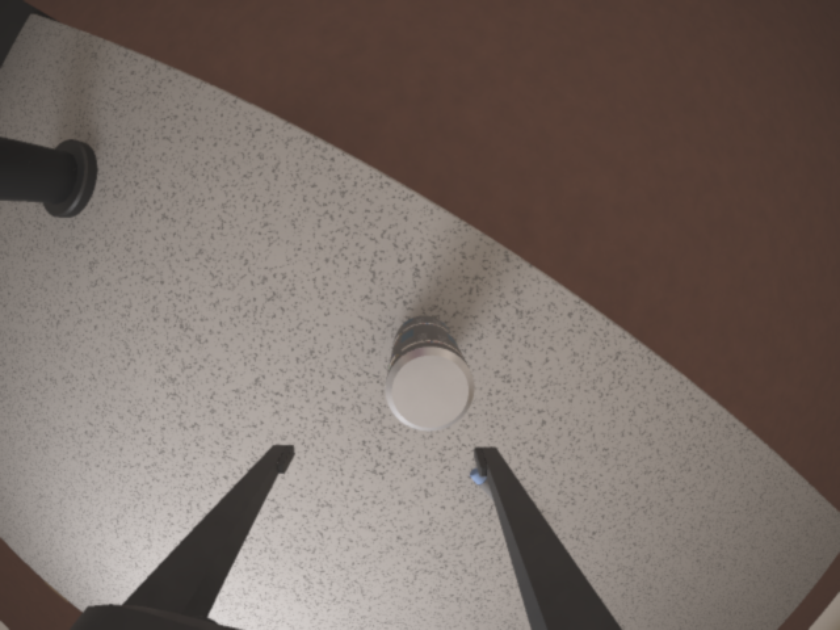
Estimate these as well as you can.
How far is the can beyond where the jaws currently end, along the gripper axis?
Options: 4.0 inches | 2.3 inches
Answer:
4.0 inches
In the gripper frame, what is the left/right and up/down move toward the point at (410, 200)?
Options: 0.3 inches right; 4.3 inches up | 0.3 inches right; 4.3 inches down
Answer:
0.3 inches right; 4.3 inches up
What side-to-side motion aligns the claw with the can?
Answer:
0.8 inches right
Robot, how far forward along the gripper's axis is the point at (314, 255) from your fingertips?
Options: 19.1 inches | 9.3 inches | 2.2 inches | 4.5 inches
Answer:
9.3 inches
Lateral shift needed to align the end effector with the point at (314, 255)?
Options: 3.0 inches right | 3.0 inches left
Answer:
3.0 inches left
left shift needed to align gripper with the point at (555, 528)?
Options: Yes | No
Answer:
No
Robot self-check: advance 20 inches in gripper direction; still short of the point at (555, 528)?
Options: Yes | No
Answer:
No
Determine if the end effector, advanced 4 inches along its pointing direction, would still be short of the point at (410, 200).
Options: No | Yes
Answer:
Yes
